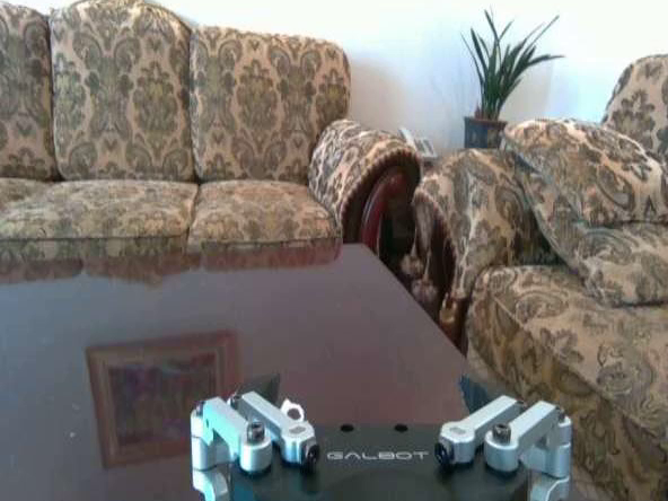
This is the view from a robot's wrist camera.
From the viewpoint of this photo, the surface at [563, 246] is 1.03 meters away.
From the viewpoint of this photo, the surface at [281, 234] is 1.27 meters away.
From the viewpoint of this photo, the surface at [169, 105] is 1.66 meters away.
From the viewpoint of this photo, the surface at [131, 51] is 1.60 meters away.
